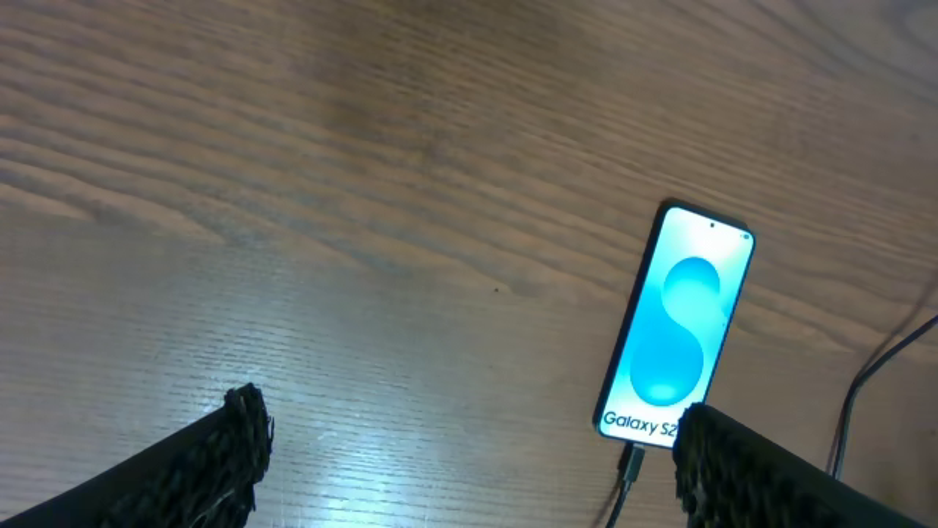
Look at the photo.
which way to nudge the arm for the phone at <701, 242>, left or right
Right
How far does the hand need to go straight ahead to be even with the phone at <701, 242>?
Roughly 0.214 metres
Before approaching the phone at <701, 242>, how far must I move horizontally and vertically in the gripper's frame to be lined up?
0.150 metres right; 0.051 metres down
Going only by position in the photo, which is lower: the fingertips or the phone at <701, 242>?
The fingertips
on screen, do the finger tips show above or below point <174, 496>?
Above
